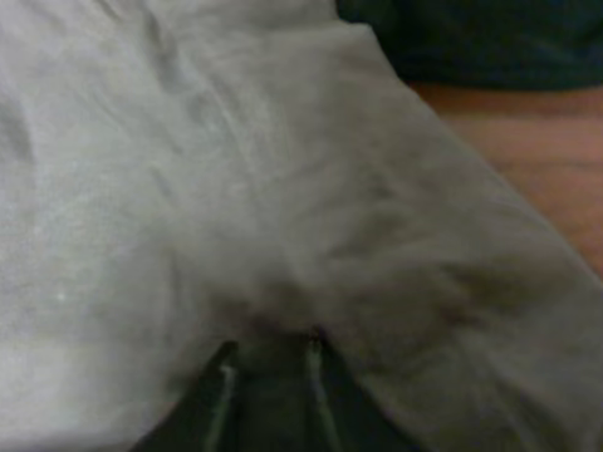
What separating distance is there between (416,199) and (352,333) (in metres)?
0.039

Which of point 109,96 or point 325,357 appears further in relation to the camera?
point 109,96

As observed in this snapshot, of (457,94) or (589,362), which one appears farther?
(457,94)

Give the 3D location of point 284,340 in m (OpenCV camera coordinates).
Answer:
(-0.004, 0.028, 0.100)

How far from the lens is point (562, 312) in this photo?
10.4 cm

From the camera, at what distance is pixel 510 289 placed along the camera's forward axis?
4.11 inches

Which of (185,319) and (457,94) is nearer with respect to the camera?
(185,319)

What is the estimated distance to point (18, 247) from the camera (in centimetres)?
10.2

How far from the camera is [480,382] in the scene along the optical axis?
0.325 ft

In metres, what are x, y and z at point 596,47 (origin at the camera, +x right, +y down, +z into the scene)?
(0.084, -0.051, 0.121)

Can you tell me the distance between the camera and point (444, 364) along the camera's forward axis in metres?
0.100

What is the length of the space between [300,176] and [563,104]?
3.22 inches

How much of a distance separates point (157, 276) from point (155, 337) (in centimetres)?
1.5

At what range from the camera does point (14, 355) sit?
98 millimetres

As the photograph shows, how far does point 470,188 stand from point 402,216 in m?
0.021

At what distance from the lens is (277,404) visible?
96 millimetres

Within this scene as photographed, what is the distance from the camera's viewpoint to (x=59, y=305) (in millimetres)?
100

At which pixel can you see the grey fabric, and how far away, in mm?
(130, 188), 107 mm
